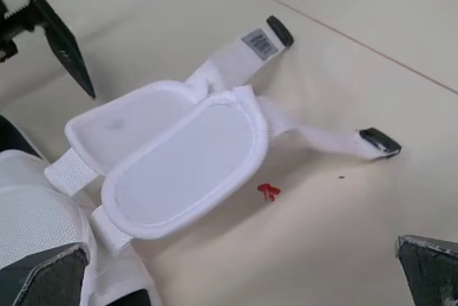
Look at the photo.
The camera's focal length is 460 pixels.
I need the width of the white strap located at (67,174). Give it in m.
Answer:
~0.018 meters
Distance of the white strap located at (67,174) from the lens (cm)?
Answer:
~21.8 centimeters
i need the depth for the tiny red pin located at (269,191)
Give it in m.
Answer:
~0.249 meters
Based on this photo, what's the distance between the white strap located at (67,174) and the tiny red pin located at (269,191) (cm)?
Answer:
~10.4 centimeters
